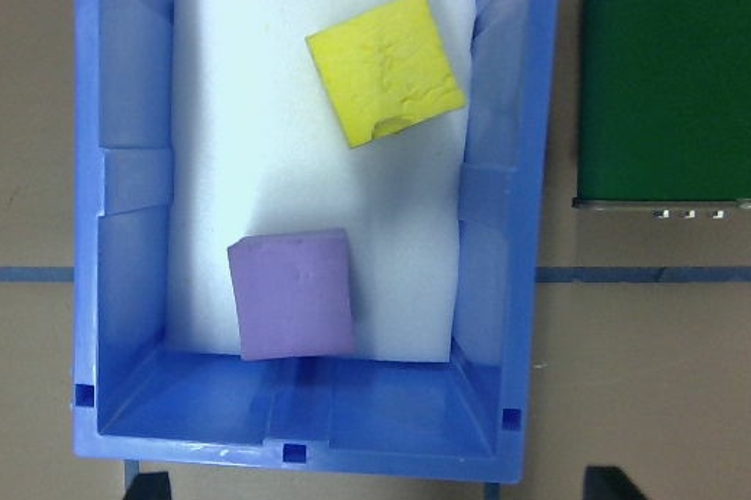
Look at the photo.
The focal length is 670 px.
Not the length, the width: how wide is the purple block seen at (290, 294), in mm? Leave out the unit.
58
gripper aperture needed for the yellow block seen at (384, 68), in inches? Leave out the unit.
2.4
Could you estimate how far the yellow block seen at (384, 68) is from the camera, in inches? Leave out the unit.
12.8
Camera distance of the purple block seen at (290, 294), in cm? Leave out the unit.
34.0
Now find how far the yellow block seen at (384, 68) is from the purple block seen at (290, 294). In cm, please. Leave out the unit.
12.1
